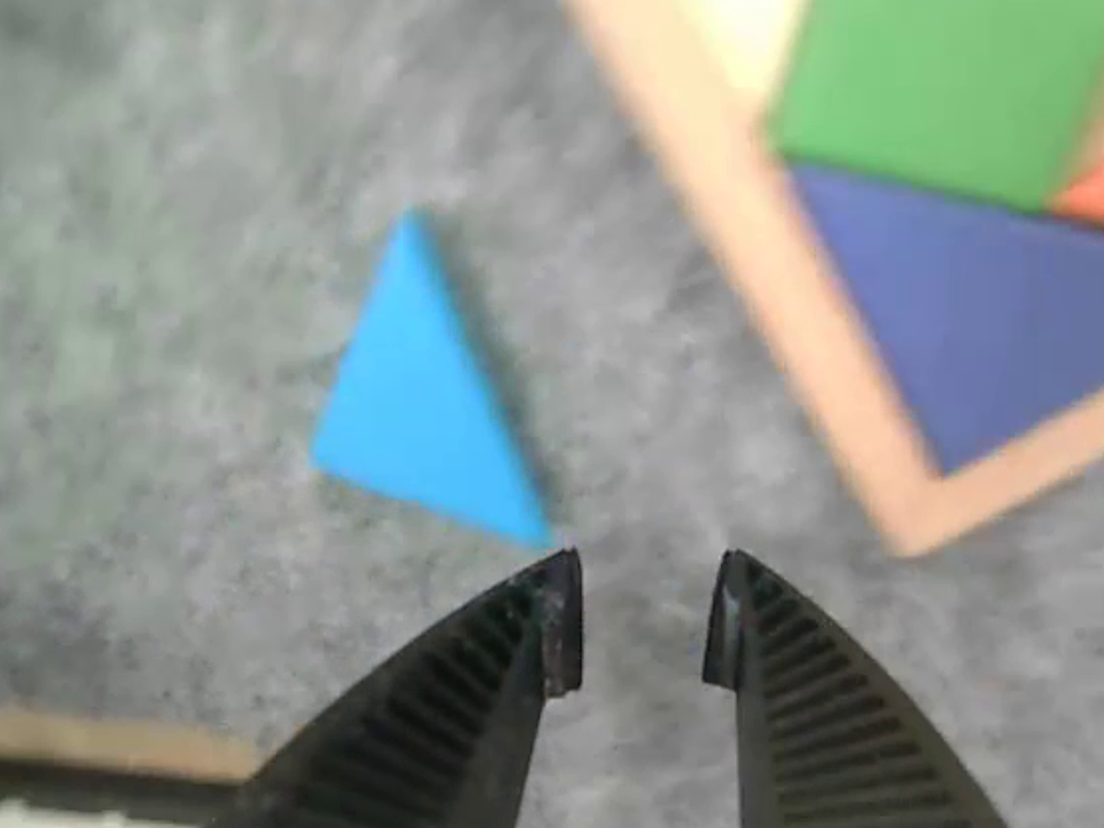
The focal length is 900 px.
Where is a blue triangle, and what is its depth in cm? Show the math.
Pixel: (412, 431)
Edge pixels: (314, 449), (482, 378)
Apparent size = √((482 − 314)² + (449 − 378)²) = 182 px
True size ≈ 2.6 cm
Depth = focal length × true size / apparent size = 900 × 2.6 / 182 = 12.9 cm
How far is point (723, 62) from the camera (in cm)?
10.4
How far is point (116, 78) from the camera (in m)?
0.11
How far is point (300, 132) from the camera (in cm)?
11.0
